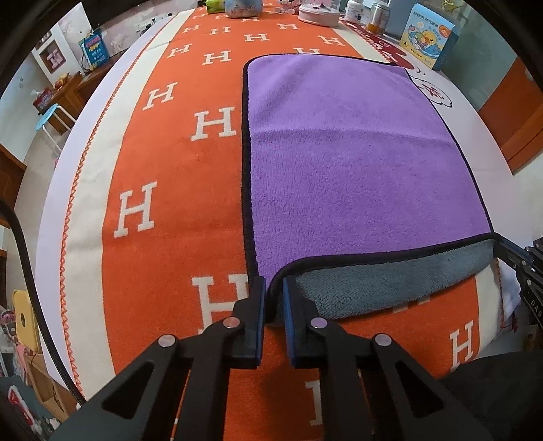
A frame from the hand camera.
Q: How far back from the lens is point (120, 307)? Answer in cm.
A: 13.5 centimetres
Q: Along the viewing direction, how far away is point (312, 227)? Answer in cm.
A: 15.2 centimetres
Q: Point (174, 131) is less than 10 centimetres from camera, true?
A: no
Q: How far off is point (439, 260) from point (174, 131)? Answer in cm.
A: 28.2 centimetres
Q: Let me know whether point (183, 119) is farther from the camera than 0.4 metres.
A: no
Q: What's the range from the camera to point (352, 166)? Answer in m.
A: 0.169 metres
